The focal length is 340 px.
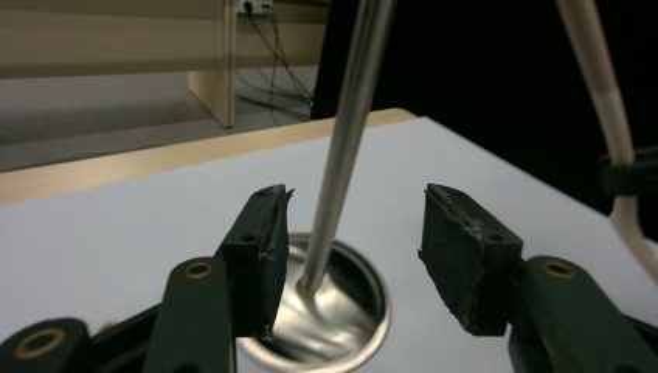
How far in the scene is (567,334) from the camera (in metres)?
0.051

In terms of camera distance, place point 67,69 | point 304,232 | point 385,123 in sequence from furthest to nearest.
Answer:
point 67,69, point 385,123, point 304,232

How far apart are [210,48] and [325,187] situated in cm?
159.8

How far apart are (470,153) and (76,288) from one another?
578 millimetres

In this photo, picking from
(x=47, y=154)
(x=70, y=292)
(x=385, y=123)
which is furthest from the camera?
(x=47, y=154)

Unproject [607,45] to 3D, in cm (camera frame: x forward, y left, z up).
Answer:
(93.6, -78.1, 39.5)

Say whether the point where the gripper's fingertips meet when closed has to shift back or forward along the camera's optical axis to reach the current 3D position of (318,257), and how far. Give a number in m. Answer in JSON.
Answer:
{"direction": "forward", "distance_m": 0.150}

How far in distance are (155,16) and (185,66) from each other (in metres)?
0.237

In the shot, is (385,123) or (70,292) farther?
(385,123)

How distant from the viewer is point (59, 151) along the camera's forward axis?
146.8 cm

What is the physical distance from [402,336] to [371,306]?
0.035 meters

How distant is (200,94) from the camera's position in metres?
2.033

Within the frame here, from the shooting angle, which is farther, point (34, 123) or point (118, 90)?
point (118, 90)

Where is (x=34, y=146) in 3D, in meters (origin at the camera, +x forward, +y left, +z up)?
(1.463, 1.286, 0.176)

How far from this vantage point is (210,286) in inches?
2.48

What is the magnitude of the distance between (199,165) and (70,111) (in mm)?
1806

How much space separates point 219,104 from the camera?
1.840 m

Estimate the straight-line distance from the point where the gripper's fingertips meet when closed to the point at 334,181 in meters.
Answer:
0.102

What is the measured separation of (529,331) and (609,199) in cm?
125.2

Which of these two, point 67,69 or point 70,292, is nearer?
point 70,292

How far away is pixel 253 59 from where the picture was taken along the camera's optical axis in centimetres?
170.3

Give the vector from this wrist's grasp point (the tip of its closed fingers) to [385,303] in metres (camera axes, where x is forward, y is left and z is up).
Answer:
(0.192, -0.042, -0.098)

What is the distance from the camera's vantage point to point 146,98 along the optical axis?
201.3 cm

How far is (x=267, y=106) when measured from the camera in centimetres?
214.4

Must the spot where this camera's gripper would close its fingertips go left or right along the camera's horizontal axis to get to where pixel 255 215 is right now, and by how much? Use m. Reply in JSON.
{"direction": "left", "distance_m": 0.028}

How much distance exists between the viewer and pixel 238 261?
2.81 inches

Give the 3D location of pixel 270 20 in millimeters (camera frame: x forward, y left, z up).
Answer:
(1602, 276, 792)
